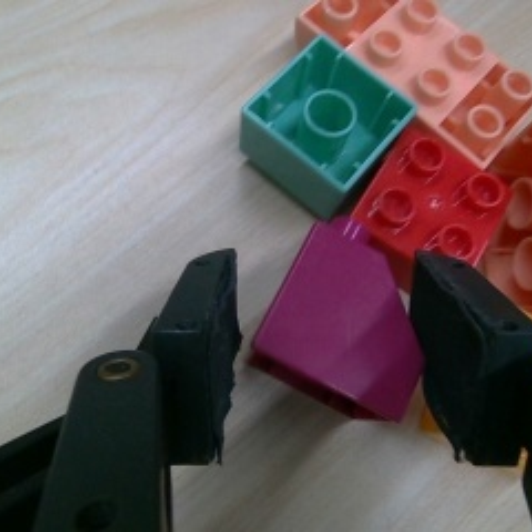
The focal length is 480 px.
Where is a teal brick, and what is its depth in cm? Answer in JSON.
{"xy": [326, 116], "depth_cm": 12.4}
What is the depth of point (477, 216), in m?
0.116
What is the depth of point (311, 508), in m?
0.111
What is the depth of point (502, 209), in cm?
11.7
